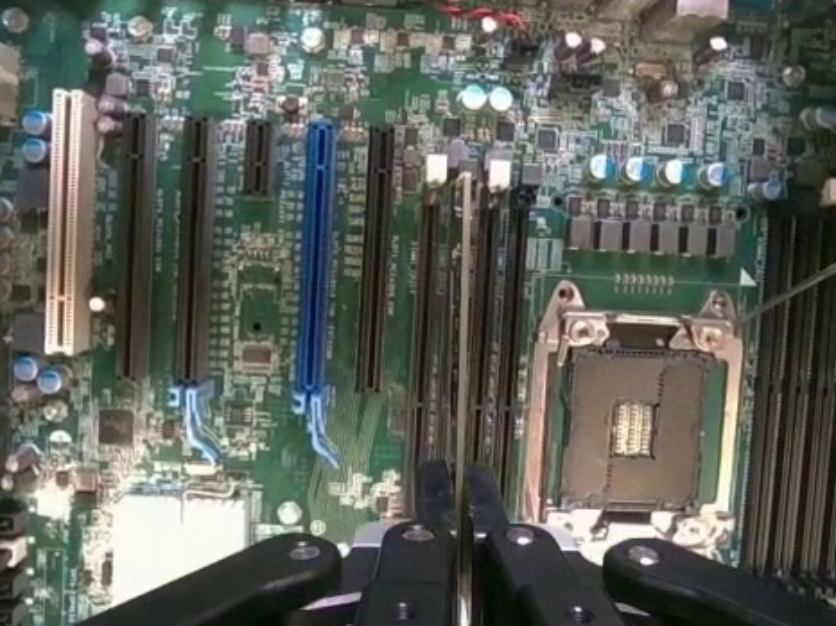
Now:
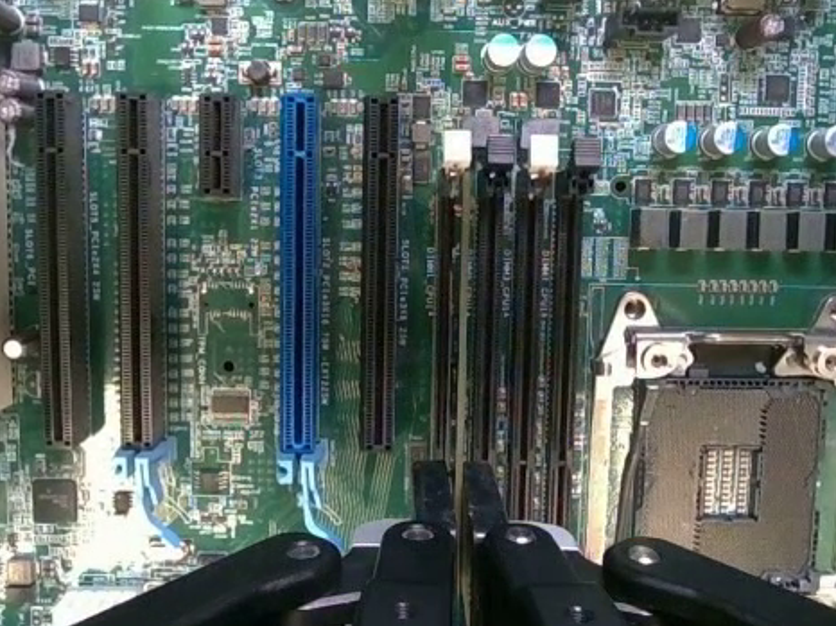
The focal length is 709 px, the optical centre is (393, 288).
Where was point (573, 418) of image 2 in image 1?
[517, 375]
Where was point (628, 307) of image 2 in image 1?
[561, 292]
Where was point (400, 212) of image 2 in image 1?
[393, 214]
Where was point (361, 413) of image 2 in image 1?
[357, 366]
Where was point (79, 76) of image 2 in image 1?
[155, 101]
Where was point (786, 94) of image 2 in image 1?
[682, 138]
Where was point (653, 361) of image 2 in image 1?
[579, 333]
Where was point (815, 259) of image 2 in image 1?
[701, 261]
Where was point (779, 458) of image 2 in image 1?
[672, 412]
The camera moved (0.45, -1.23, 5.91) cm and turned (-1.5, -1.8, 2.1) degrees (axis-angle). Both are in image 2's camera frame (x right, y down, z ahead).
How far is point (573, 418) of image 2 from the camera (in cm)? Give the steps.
In image 1: (517, 375)
Lens distortion: small
Corrected for the turn = (517, 375) rotated by (1.5, 1.8, -2.1) degrees = (542, 352)
Disparity in y = 352 − 418 = -66 px
Pixels from centre = 352 − 288 = 64 px
Depth = (focal length × move down − pixels from centre × move ahead) ÷ disparity = (709 × (-1.23) − 64 × 5.91) ÷ (-66) = (-872.07 − 378.24) ÷ (-66) = -1250.31 ÷ (-66) = 18.9 cm
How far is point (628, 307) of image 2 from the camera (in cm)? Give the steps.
In image 1: (561, 292)
Lens distortion: small
Corrected for the turn = (561, 292) rotated by (1.5, 1.8, -2.1) degrees = (584, 267)
Disparity in x = 584 − 628 = -44 px
Pixels from centre = 584 − 393 = 191 px
Depth = (focal length × move right − pixels from centre × move ahead) ÷ disparity = (709 × 0.45 − 191 × 5.91) ÷ (-44) = (319.05 − 1128.81) ÷ (-44) = -809.76 ÷ (-44) = 18.4 cm
